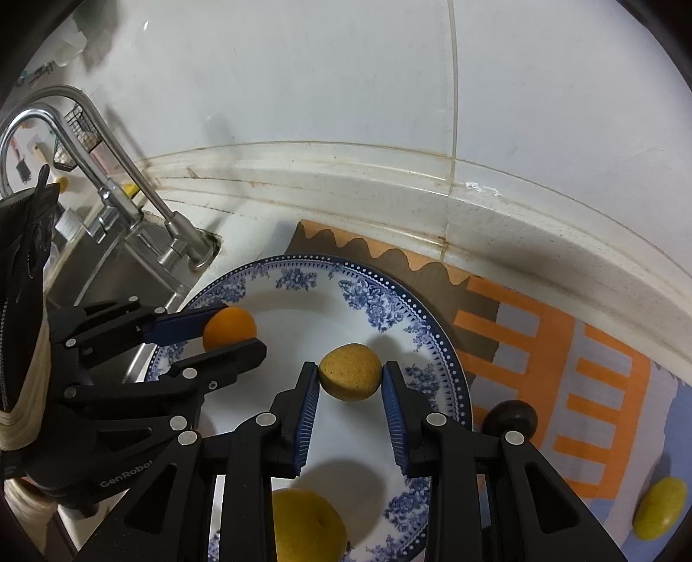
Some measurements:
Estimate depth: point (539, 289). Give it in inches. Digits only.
5.7

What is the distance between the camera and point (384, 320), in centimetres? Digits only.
14.8

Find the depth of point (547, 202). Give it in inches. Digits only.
4.6

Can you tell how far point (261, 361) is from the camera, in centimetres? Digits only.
14.0

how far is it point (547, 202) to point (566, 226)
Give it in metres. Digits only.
0.019

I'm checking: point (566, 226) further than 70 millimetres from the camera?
Yes

